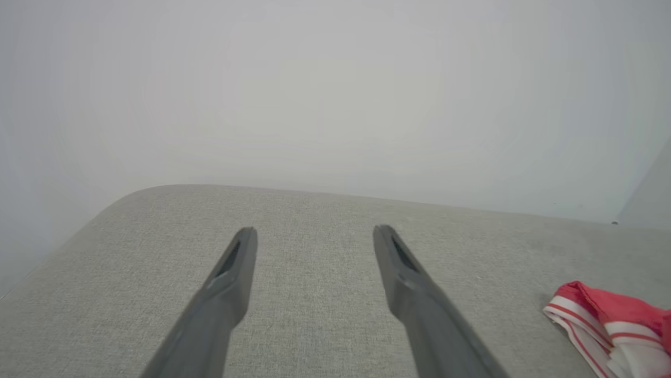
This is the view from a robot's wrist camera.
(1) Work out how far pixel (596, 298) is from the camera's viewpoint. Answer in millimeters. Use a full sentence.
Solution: In this image, the depth of pixel (596, 298) is roughly 248 mm.
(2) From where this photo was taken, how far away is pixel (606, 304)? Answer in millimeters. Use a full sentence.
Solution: The distance between the camera and pixel (606, 304) comes out to 244 mm.
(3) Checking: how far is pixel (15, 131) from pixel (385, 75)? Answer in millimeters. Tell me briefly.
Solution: distance from pixel (15, 131) to pixel (385, 75) is roughly 721 mm
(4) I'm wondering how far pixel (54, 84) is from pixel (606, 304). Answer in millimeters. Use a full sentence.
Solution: Taking depth into account, pixel (606, 304) and pixel (54, 84) are 815 mm apart.
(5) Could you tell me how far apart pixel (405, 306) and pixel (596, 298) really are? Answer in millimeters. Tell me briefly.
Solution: The distance from pixel (405, 306) to pixel (596, 298) is 263 mm.
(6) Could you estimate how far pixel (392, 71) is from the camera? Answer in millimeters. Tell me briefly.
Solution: Looking through the camera, pixel (392, 71) is about 517 mm away.
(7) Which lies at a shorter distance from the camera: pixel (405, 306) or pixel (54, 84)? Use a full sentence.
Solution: Comparing pixel (405, 306) and pixel (54, 84), the smaller distance from the camera belongs to pixel (405, 306).
